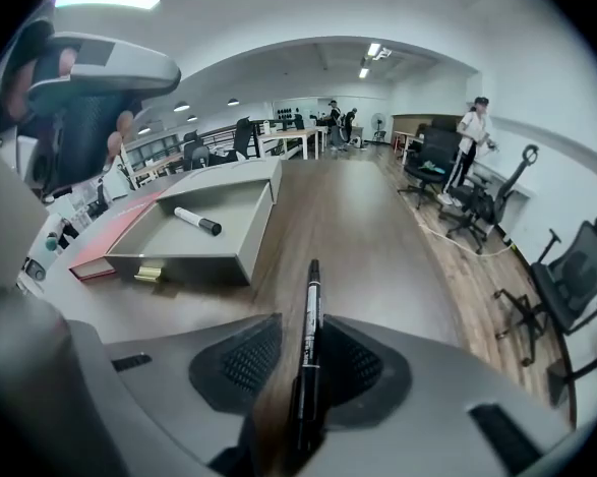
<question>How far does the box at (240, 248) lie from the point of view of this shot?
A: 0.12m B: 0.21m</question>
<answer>A</answer>
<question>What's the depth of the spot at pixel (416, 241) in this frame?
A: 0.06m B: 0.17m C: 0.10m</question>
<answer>B</answer>
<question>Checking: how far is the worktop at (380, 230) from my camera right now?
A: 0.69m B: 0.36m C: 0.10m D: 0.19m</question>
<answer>D</answer>
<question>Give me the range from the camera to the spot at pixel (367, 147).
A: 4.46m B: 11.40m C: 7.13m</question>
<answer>A</answer>
